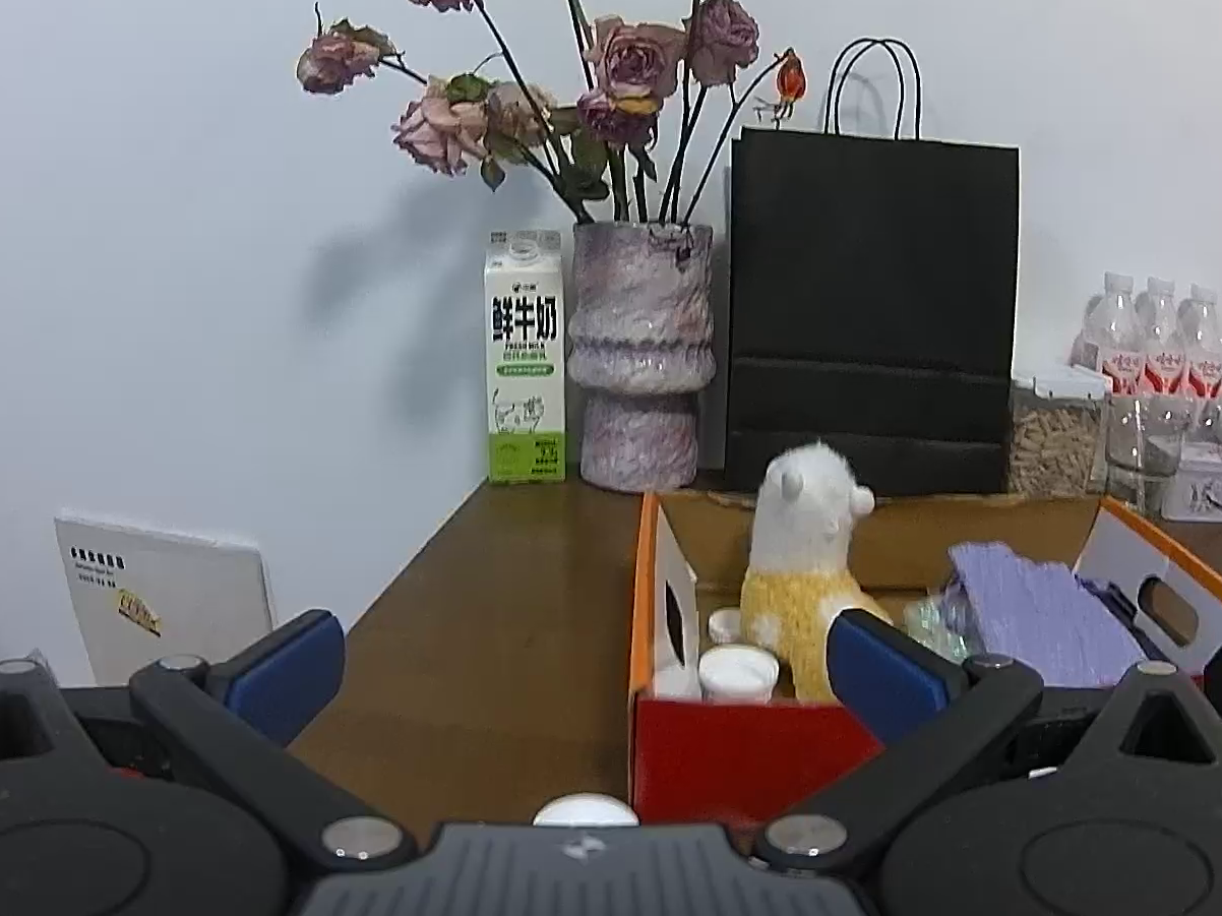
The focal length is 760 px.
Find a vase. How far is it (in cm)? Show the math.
Location: (640, 323)
Endpoints: (634, 492), (648, 224)
Apparent span = √((648 - 634)² + (492 - 224)²) = 268 px
Actual span ≈ 23.9 cm
Distance = focal length × actual span / apparent span = 760 × 23.9 / 268 = 67.8 cm
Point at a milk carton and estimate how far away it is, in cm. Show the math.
Location: (522, 259)
Endpoints: (523, 231), (525, 480)
Apparent span = √((525 - 523)² + (480 - 231)²) = 249 px
Actual span ≈ 23.4 cm
Distance = focal length × actual span / apparent span = 760 × 23.4 / 249 = 71.4 cm
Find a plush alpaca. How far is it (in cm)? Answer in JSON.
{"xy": [798, 581], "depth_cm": 37.7}
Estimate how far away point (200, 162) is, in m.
0.811
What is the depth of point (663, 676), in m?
0.303
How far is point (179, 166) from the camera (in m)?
0.818
